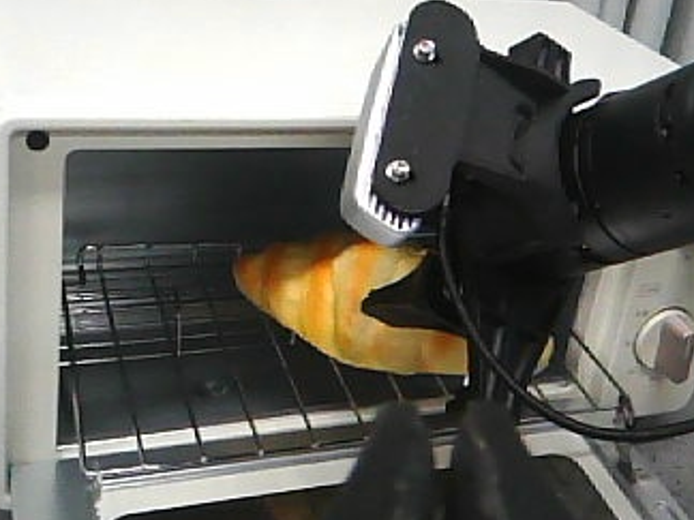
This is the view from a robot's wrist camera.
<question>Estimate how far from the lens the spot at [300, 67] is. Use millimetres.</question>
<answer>Roughly 466mm.</answer>
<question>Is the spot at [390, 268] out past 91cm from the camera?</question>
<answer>No.</answer>
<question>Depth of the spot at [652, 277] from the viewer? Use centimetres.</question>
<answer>Roughly 51.9cm.</answer>
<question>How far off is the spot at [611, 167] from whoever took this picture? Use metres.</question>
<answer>Roughly 0.326m.</answer>
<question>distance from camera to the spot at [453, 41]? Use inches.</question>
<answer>Roughly 13.0in.</answer>
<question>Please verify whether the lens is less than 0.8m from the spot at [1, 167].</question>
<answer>Yes.</answer>
